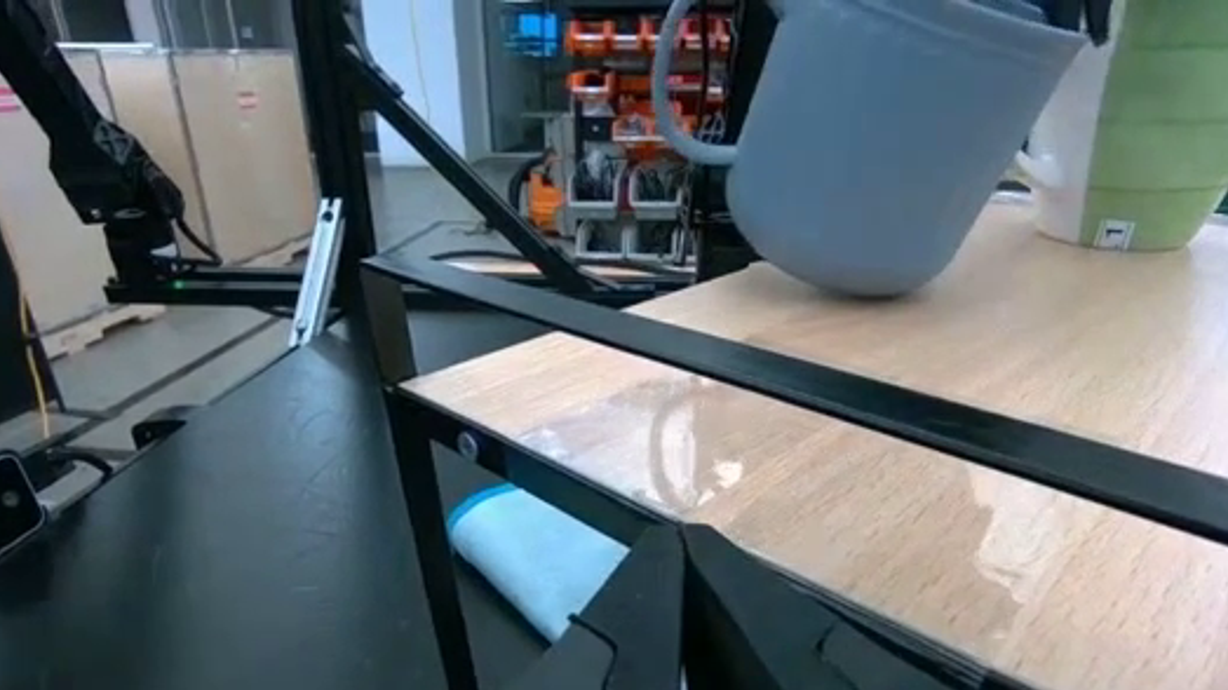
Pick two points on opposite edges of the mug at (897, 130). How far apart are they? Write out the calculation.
Actual size ≈ 8.2 cm
Opposite edges: (769, 53), (994, 189)
Apparent size = √((994 − 769)² + (189 − 53)²) = 263 px
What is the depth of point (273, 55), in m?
3.458
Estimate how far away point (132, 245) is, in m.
0.761
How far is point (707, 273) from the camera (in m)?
0.706
